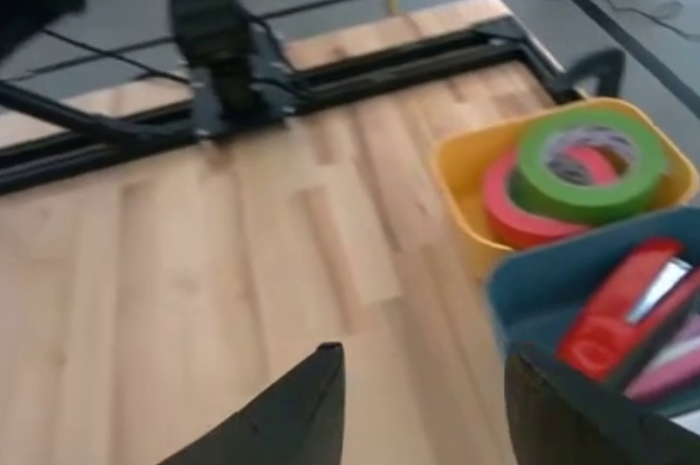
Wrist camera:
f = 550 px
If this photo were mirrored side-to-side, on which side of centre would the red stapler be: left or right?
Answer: Left
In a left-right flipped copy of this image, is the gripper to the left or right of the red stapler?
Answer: Right
